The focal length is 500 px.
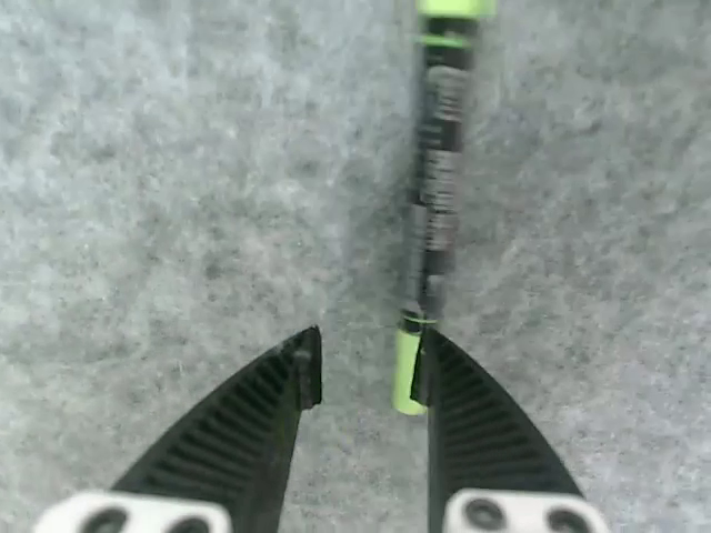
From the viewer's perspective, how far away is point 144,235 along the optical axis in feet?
0.43

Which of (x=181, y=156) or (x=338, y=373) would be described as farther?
(x=338, y=373)

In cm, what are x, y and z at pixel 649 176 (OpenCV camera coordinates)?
(7.3, -2.4, 13.0)

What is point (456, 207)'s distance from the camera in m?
0.13

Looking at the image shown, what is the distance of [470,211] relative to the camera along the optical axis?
0.13 meters

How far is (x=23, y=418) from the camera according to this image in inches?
5.71

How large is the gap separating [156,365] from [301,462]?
53 millimetres

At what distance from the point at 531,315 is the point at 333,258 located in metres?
0.06

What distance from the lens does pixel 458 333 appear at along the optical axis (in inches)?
5.65

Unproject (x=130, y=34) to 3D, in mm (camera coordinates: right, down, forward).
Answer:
(-54, -53, 114)

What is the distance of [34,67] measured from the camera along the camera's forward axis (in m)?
0.12

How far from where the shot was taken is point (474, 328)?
0.14 metres

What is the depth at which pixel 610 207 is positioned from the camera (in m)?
0.13

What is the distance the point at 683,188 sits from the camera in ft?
0.43

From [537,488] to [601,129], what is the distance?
0.290 ft

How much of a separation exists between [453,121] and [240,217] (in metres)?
0.06

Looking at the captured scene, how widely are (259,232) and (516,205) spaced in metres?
0.07

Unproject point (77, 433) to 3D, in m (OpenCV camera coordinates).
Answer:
(-0.085, 0.049, 0.147)

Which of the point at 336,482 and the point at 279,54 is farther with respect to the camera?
the point at 336,482

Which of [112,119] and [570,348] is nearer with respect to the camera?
[112,119]

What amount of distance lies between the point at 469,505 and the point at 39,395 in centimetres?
12.8
